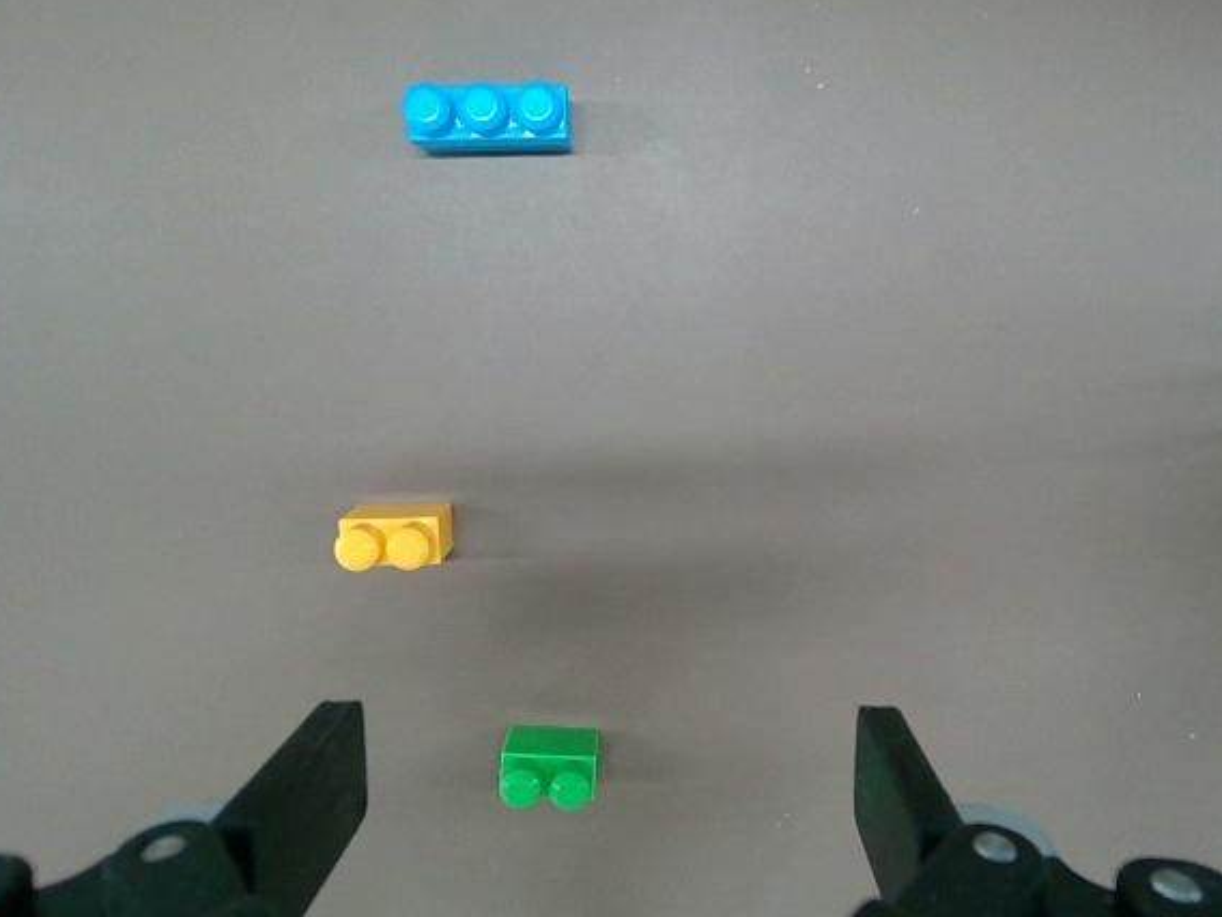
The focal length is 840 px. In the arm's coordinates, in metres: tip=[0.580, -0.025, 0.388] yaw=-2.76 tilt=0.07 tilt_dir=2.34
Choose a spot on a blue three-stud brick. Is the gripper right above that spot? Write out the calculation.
Blue three-stud brick: pixel (452, 119)
Spot straight below the gripper: (635, 411)
Error right in the picture ≈ -0.103 m
Error up in the picture ≈ 0.181 m
Picture right, in the arm's axes = (cos(yaw), sin(yaw)) = (cos(-2.76), sin(-2.76)) = (-0.928, -0.372)
Picture up, in the arm's axes = (-sin(yaw), cos(yaw)) = (0.372, -0.928)
Move = error right × picture right + error up × picture up = -0.103 × (-0.928, -0.372) + 0.181 × (0.372, -0.928) = (0.163, -0.130) m
Target = tip + move = (0.580, -0.025) + (0.163, -0.130) = (0.743, -0.155) m
Length of the move = √(0.163² + (-0.130)²) = 0.208 m
Lined up (within 0.02 m)? 0.208 ≥ 0.02, so no
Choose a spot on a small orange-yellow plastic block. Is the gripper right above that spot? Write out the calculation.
Small orange-yellow plastic block: pixel (405, 539)
Spot straight below the gripper: (635, 411)
Error right in the picture ≈ -0.142 m
Error up in the picture ≈ -0.068 m
Picture right, in the arm's axes = (cos(yaw), sin(yaw)) = (cos(-2.76), sin(-2.76)) = (-0.928, -0.372)
Picture up, in the arm's axes = (-sin(yaw), cos(yaw)) = (0.372, -0.928)
Move = error right × picture right + error up × picture up = -0.142 × (-0.928, -0.372) + (-0.068) × (0.372, -0.928) = (0.106, 0.116) m
Target = tip + move = (0.580, -0.025) + (0.106, 0.116) = (0.686, 0.091) m
Length of the move = √(0.106² + 0.116²) = 0.157 m
Lined up (within 0.02 m)? 0.157 ≥ 0.02, so no
